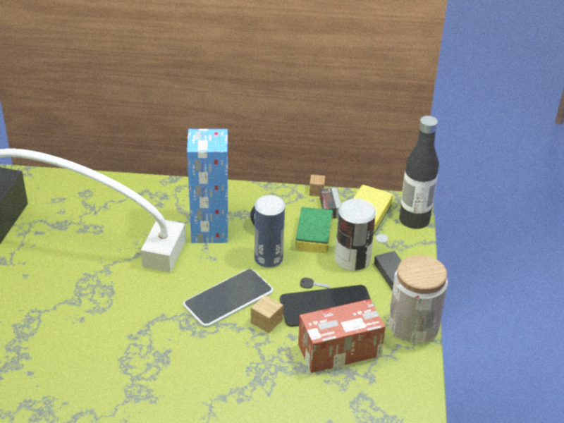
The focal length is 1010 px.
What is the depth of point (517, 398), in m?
2.71
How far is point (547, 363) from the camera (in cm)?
280.4
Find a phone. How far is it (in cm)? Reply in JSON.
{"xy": [227, 297], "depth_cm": 175.8}
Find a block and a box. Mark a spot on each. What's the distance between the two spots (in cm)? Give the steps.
Block: pixel (266, 314), depth: about 168.8 cm
Box: pixel (340, 335), depth: about 161.1 cm
Gap across the image: about 12.2 cm
Depth gap = 168.8 - 161.1 = 7.7 cm
Straight-line distance = sqrt(gap across the image^2 + depth gap^2) = sqrt(12.2^2 + 7.7^2) = 14.4 cm
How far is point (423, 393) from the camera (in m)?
1.62
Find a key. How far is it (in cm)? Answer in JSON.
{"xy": [310, 283], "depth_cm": 179.7}
